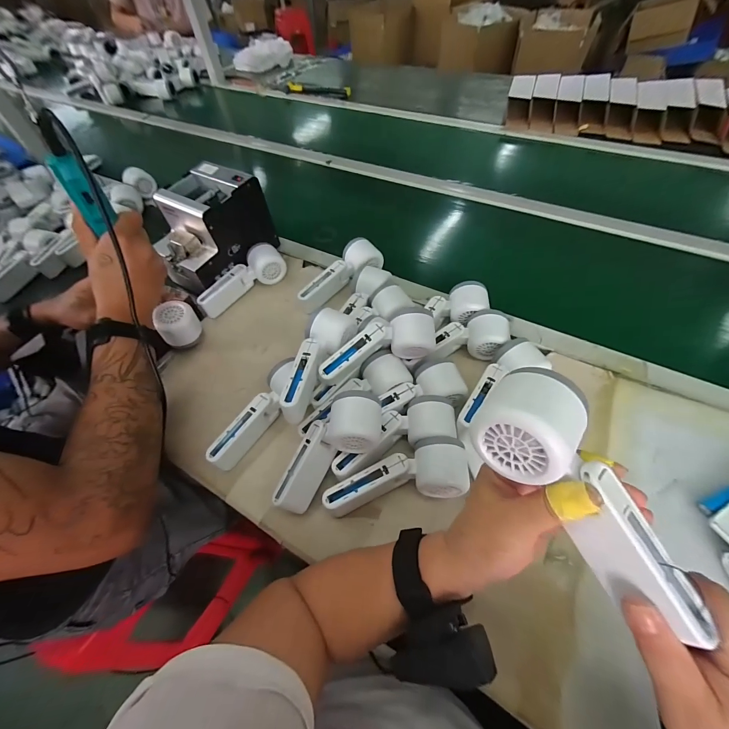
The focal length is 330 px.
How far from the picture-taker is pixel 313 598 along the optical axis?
0.937 feet

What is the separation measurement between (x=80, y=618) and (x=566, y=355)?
2.548 feet

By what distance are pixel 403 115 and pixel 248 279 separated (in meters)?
0.748

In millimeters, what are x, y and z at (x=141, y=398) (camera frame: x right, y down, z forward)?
(-248, 38, 364)

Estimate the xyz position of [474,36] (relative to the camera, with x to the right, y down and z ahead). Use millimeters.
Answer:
(589, -1755, 1751)

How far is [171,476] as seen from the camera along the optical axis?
1.677 ft

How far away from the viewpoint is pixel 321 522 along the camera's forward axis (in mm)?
378

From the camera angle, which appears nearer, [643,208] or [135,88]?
[135,88]

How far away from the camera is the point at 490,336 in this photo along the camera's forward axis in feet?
1.507

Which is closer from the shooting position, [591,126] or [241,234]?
[241,234]

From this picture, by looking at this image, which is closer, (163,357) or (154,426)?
(154,426)

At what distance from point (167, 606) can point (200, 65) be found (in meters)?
1.717

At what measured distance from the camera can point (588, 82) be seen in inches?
33.27

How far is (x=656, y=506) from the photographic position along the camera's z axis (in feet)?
1.203

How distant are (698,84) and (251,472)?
128.4cm

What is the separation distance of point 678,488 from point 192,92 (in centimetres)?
162.5

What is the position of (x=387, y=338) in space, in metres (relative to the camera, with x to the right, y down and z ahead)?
(0.030, -0.034, 0.428)

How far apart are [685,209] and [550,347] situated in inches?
72.69

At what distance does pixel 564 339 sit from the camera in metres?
0.491

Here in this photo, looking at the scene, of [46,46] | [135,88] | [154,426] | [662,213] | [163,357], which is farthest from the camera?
[662,213]

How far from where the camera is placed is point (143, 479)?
1.134 ft

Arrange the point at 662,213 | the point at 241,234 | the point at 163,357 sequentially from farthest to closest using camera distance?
the point at 662,213 → the point at 241,234 → the point at 163,357

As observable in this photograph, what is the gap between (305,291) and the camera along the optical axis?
1.759ft
